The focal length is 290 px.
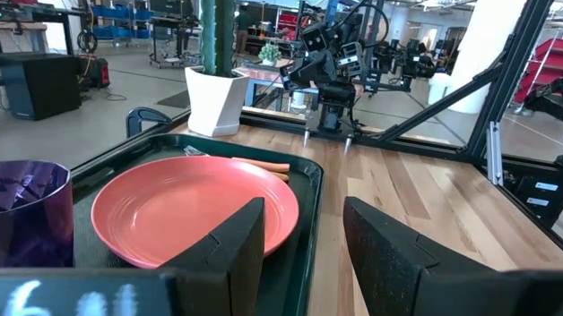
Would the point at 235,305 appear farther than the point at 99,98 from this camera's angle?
No

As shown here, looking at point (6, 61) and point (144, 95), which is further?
point (144, 95)

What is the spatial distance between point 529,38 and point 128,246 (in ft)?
2.68

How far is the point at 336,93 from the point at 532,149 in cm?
359.7

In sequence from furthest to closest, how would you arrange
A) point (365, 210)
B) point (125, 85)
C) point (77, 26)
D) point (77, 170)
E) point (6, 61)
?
1. point (125, 85)
2. point (77, 26)
3. point (6, 61)
4. point (77, 170)
5. point (365, 210)

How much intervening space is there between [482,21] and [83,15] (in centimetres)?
504.9

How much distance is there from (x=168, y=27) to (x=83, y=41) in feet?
4.43

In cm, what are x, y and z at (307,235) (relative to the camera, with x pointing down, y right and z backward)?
(10.1, 3.4, -37.5)

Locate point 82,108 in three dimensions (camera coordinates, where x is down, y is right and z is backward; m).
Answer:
(-0.531, -2.139, -3.101)

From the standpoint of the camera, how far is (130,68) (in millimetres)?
5198

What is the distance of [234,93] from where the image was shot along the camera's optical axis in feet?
2.12

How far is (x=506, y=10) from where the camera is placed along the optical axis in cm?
343.2

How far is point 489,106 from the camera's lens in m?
0.66

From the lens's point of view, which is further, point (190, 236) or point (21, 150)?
point (21, 150)

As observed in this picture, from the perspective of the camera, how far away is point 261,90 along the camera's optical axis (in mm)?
2557

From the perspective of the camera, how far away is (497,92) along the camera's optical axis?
0.65m

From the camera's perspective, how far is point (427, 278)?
5.7cm

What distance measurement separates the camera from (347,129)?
2.499 feet

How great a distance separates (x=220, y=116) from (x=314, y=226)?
380 mm

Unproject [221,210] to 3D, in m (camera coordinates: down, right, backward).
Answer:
(0.075, -0.084, -0.408)

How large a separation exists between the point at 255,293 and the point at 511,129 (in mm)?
4891

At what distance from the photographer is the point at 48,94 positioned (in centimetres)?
274.5

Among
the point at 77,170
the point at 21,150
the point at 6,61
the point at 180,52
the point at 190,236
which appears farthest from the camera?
the point at 180,52
